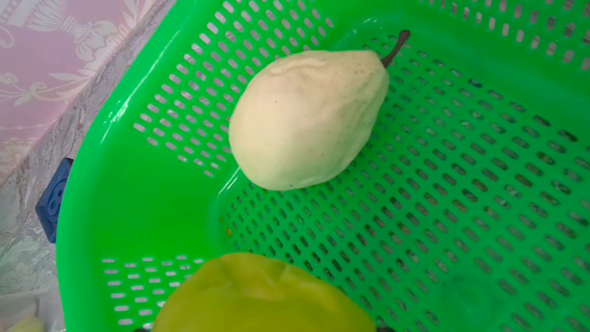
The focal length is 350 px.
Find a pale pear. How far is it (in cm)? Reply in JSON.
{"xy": [303, 118], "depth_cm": 16.3}
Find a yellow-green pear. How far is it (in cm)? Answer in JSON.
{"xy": [246, 304], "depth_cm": 8.0}
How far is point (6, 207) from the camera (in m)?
0.476
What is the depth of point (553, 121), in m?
0.161
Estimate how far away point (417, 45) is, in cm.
21.0
